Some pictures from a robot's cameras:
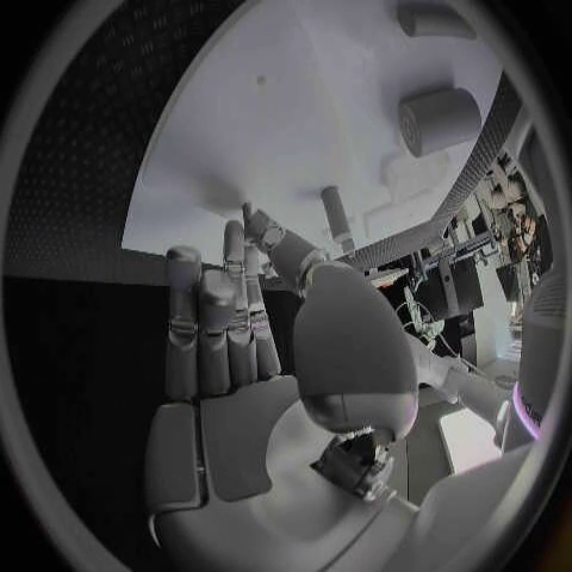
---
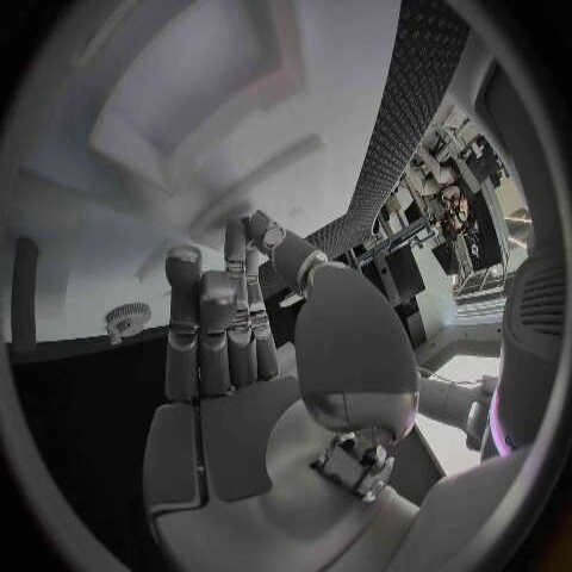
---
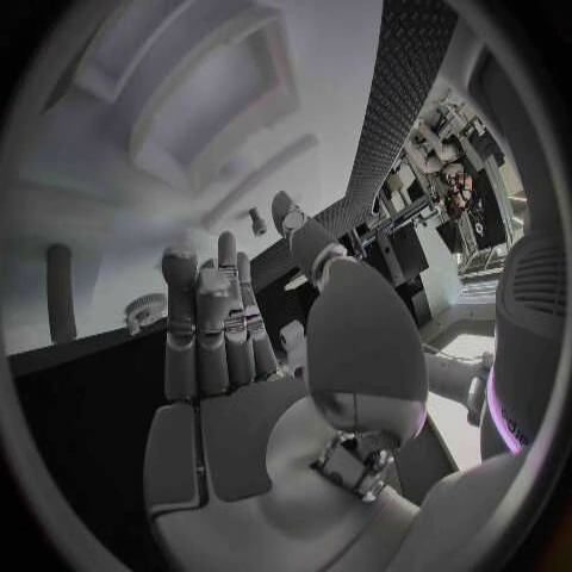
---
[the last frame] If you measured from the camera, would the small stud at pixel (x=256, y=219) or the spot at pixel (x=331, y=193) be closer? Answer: the small stud at pixel (x=256, y=219)
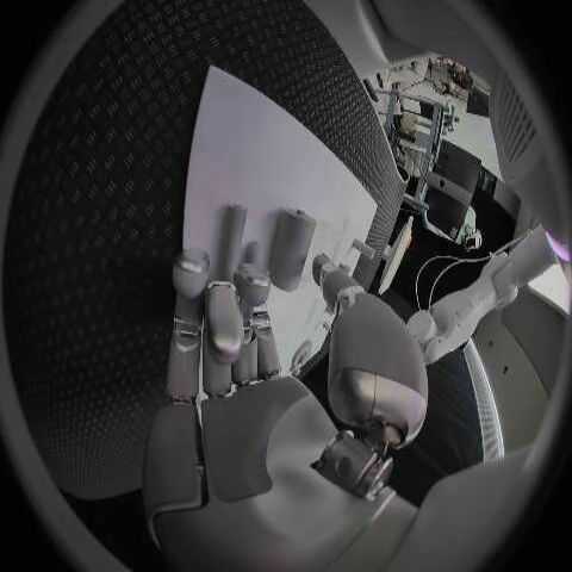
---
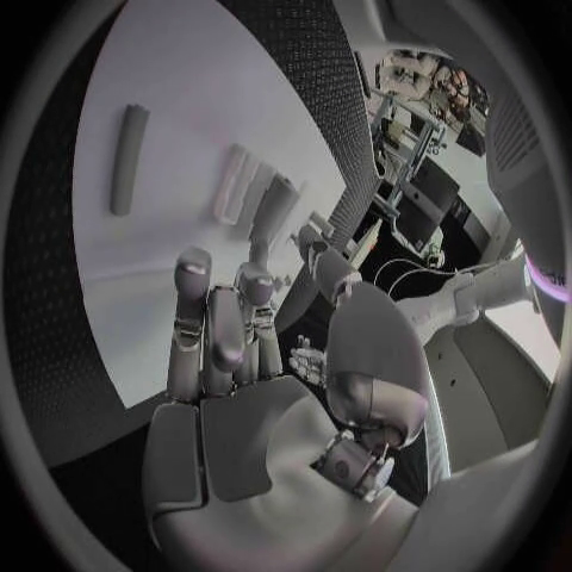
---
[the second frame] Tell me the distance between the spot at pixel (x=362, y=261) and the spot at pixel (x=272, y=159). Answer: roughly 45.5 inches
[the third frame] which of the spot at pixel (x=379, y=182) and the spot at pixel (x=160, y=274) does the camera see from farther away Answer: the spot at pixel (x=379, y=182)
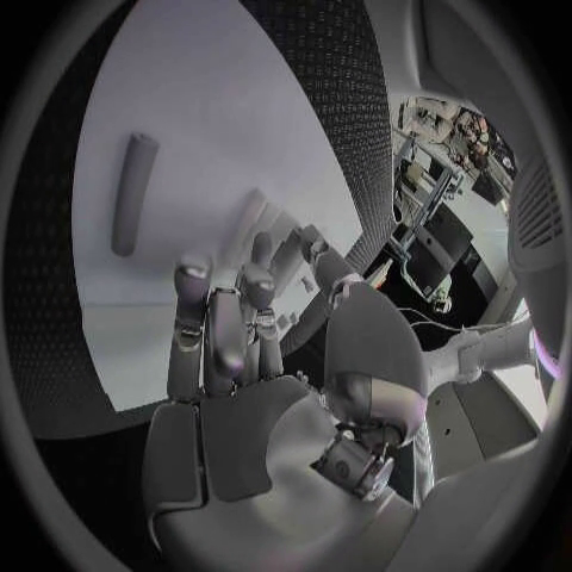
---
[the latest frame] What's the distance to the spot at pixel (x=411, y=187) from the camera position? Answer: roughly 32.8 inches
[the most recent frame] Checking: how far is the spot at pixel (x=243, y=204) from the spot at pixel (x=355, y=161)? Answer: roughly 5.7 inches
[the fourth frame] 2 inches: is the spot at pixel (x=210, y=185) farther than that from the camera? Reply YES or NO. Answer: YES
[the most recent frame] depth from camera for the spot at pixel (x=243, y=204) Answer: roughly 4.3 inches
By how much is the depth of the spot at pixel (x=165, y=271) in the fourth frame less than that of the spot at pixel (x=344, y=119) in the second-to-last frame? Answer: 3.1 inches
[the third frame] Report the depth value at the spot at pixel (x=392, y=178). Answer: roughly 36.4 inches
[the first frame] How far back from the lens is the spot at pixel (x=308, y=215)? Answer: roughly 7.4 inches
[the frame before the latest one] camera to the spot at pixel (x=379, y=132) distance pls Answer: roughly 30.3 inches
